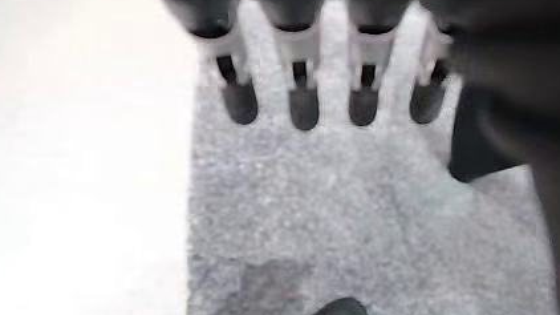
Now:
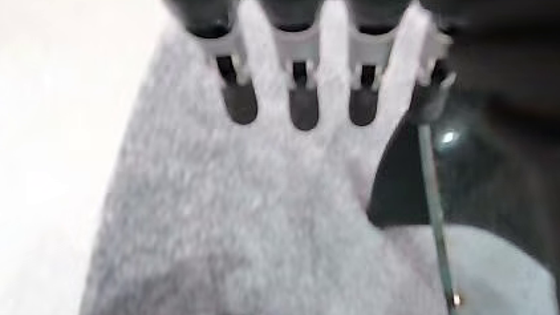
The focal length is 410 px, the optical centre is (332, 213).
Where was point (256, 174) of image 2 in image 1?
[325, 151]
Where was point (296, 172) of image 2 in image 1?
[364, 140]
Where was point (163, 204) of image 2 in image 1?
[243, 198]
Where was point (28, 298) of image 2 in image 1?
[136, 312]
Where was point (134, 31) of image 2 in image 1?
[180, 36]
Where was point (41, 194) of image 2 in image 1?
[128, 211]
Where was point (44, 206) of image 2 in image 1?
[133, 222]
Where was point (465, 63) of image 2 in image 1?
on the gripper
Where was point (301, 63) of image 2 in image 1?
on the gripper
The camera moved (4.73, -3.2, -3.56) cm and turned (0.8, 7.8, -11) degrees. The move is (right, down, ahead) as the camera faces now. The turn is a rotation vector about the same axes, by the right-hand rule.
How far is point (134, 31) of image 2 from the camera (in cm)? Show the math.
In image 1: (180, 36)
Lens distortion: small
Corrected for the turn = (180, 36) rotated by (-0.8, -7.8, 11) degrees = (153, 1)
Disparity in y = 1 - 31 = -30 px
Pixels from centre = 1 - 213 = -212 px
Depth = (focal length · move down - pixels from centre · move ahead) / disparity = (410 · (-3.2) - (-212) · (-3.56)) / (-30) = (-1312 - 754.72) / (-30) = -2066.72 / (-30) = 68.9 cm
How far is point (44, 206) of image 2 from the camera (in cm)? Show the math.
In image 1: (133, 222)
Lens distortion: small
Corrected for the turn = (133, 222) rotated by (-0.8, -7.8, 11) degrees = (61, 182)
Disparity in y = 182 - 206 = -24 px
Pixels from centre = 182 - 213 = -31 px
Depth = (focal length · move down - pixels from centre · move ahead) / disparity = (410 · (-3.2) - (-31) · (-3.56)) / (-24) = (-1312 - 110.36) / (-24) = -1422.36 / (-24) = 59.3 cm
